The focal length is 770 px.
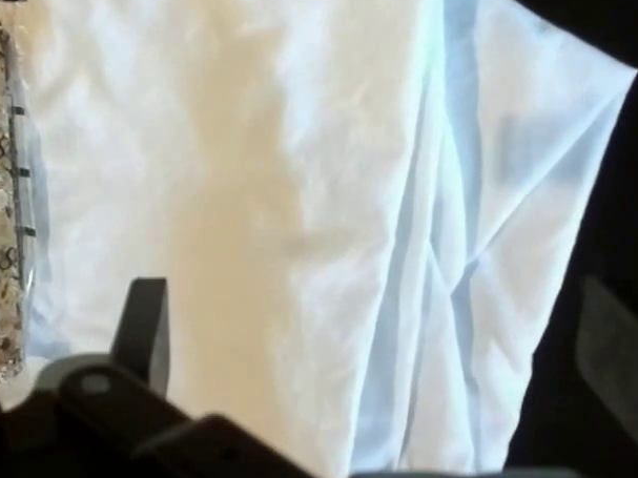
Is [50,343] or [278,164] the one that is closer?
[278,164]

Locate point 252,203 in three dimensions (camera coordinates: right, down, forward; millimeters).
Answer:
(-24, -13, 270)

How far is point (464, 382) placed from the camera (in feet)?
0.990

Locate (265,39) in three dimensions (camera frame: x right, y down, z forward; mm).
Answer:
(-17, -63, 239)

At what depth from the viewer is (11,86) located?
0.888 feet

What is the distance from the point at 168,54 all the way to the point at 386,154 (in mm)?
80

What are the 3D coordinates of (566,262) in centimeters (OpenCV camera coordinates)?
(8.5, 0.8, 28.0)

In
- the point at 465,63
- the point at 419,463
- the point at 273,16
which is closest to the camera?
the point at 273,16

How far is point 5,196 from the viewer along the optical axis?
0.282m

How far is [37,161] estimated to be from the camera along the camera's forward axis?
0.285 metres

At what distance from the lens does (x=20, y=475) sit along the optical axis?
0.358ft

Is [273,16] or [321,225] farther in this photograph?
[321,225]

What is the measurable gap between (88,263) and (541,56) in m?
0.181

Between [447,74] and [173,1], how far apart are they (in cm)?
9.1

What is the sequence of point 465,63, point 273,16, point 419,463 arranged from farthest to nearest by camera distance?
point 419,463 → point 465,63 → point 273,16

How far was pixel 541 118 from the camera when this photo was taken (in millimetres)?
260

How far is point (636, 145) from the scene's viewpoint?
26.2 centimetres

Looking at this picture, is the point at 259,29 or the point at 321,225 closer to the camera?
the point at 259,29

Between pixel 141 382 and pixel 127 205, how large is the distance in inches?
7.09

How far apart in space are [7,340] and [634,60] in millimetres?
248

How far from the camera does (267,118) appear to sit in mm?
253

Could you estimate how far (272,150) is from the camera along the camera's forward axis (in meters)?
0.259

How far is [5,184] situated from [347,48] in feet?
0.459
